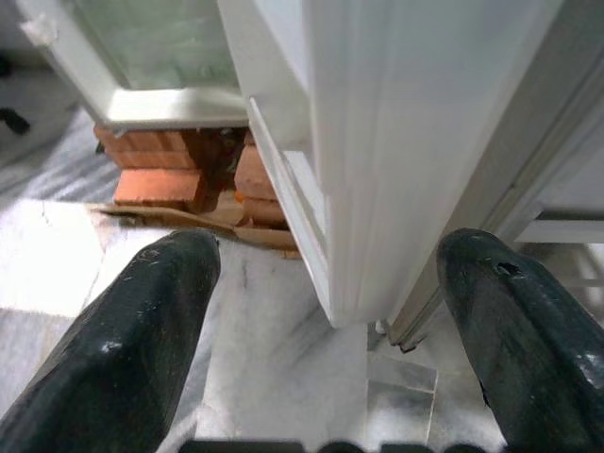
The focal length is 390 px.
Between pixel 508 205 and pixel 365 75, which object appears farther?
pixel 508 205

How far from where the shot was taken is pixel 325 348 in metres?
0.758

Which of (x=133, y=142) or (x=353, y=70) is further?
(x=133, y=142)

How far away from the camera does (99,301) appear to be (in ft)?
0.216

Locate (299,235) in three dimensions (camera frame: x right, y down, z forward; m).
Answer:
(-0.008, 0.011, 0.542)

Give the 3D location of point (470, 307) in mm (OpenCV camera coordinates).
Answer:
(37, 18, 86)

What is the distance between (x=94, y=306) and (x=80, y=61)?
0.792m

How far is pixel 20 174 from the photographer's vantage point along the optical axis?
1.056m

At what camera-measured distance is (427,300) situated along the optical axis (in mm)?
394

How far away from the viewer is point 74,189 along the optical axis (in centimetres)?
101.2

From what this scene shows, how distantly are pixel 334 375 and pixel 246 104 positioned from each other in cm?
51.2

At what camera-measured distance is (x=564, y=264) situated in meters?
0.789

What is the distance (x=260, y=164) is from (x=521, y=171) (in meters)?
0.600

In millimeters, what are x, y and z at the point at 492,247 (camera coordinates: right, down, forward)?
(41, 4, 84)

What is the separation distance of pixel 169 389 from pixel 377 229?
20.7 centimetres

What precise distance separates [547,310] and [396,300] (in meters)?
0.382

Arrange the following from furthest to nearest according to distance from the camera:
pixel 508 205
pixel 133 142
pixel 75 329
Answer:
1. pixel 133 142
2. pixel 508 205
3. pixel 75 329

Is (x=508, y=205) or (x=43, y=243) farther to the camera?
(x=43, y=243)

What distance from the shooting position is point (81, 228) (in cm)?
94.9

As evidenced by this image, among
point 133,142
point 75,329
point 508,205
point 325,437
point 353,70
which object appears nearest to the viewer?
point 75,329

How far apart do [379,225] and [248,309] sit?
60.2cm

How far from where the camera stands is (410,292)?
414mm

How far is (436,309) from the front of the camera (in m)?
0.406
